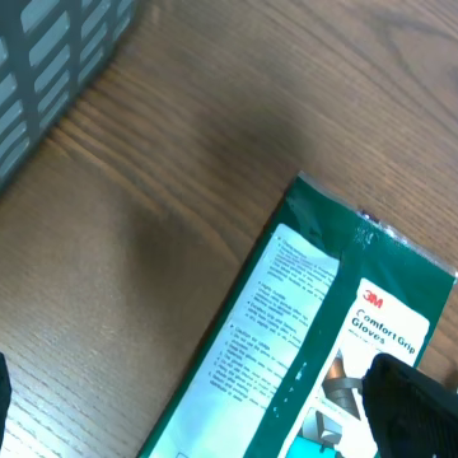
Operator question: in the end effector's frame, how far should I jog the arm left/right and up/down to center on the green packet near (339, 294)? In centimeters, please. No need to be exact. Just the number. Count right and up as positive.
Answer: (11, -9)
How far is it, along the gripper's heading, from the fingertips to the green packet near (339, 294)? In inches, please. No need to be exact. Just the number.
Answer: 6
